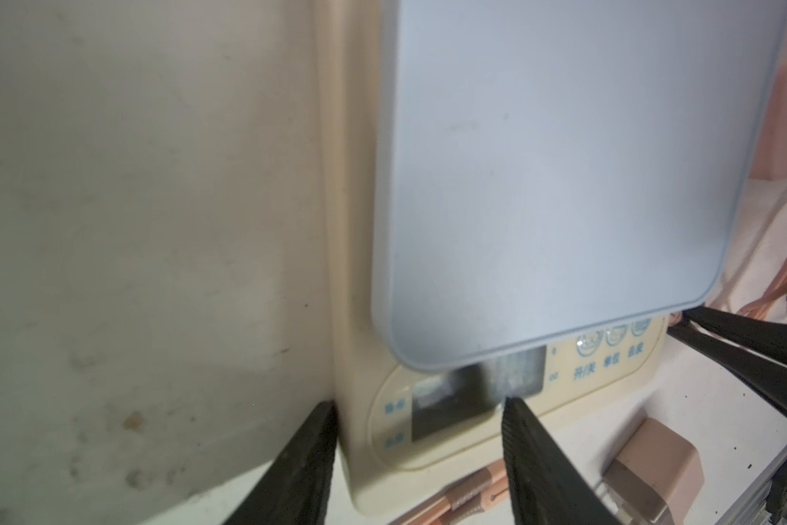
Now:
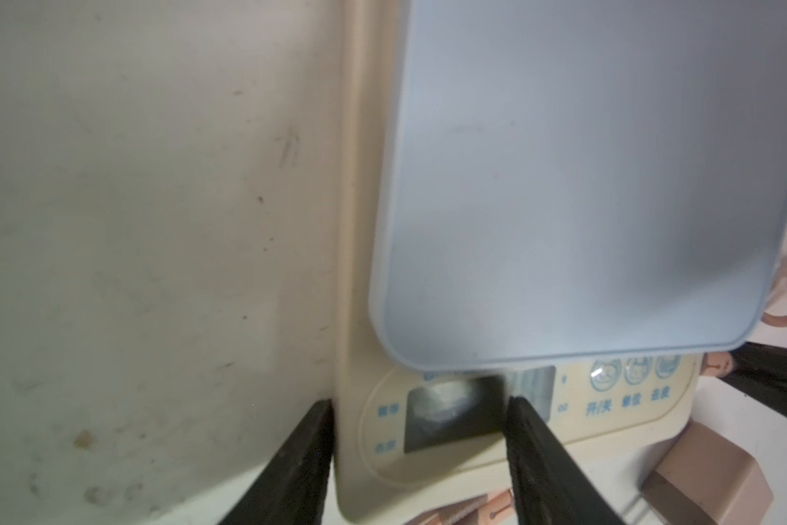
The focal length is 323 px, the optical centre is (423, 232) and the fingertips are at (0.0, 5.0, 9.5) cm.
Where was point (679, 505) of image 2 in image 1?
[635, 488]
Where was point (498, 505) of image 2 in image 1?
[498, 489]
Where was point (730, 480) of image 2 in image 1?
[677, 467]
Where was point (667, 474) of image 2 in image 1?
[627, 462]
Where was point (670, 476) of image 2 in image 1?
[629, 464]
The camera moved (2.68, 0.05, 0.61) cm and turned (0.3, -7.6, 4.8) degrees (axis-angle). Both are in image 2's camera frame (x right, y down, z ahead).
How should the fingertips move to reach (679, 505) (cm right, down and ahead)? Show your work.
In image 1: (635, 488)
Lens distortion: small
Without the rotation = (635, 488) rotated by (-0.3, 7.6, -4.8) degrees = (728, 497)
Parallax in x = 728 − 679 = 49 px
Pixels from centre = 728 − 423 = 305 px
Depth = (focal length × move right − pixels from centre × move ahead) ÷ parallax = (323 × 2.68 − 305 × 0.61) ÷ 49 = (865.64 − 186.05) ÷ 49 = 679.59 ÷ 49 = 13.9 cm
Right of the camera ≈ 11.1 cm
Down from the camera ≈ 11.0 cm
Offset = (right, down, depth) − fingertips = (11.1, 11.0, 13.9) − (0.0, 5.0, 9.5) = (11.1, 6.0, 4.4) cm
Would closing now pinch that exact spot? no
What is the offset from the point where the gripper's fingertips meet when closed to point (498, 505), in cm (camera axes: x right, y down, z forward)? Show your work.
In image 1: (498, 489)
Lens distortion: small
Without the rotation = (498, 489) rotated by (-0.3, 7.6, -4.8) degrees = (568, 494)
Parallax in x = 568 − 498 = 70 px
Pixels from centre = 568 − 423 = 145 px
Depth = (focal length × move right − pixels from centre × move ahead) ÷ parallax = (323 × 2.68 − 145 × 0.61) ÷ 70 = (865.64 − 88.45) ÷ 70 = 777.19 ÷ 70 = 11.1 cm
Right of the camera ≈ 2.6 cm
Down from the camera ≈ 8.8 cm
Offset = (right, down, depth) − fingertips = (2.6, 8.8, 11.1) − (0.0, 5.0, 9.5) = (2.6, 3.8, 1.6) cm
Would closing now pinch that exact spot? no
